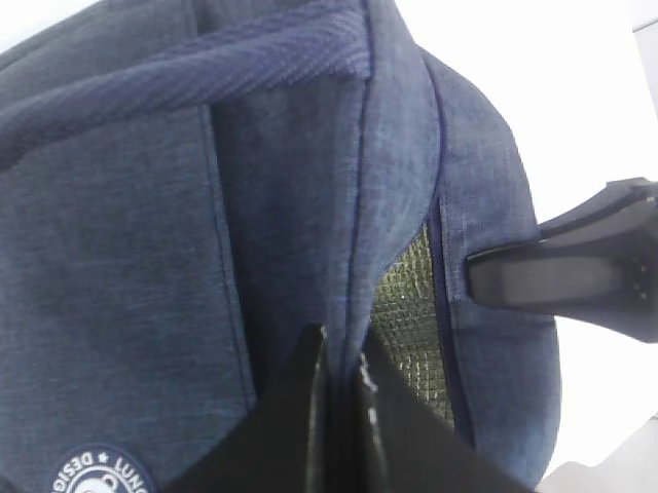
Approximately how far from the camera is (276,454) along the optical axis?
0.07 m

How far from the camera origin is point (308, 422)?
0.256 feet

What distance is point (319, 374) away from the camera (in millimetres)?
93

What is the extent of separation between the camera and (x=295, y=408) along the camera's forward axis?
0.269ft

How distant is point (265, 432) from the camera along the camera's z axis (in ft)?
0.24

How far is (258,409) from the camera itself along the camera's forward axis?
0.268 ft

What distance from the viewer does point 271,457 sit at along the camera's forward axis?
0.07m

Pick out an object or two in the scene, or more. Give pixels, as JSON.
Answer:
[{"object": "lunch bag", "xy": [124, 257]}]

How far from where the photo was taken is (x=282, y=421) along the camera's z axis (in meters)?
0.08
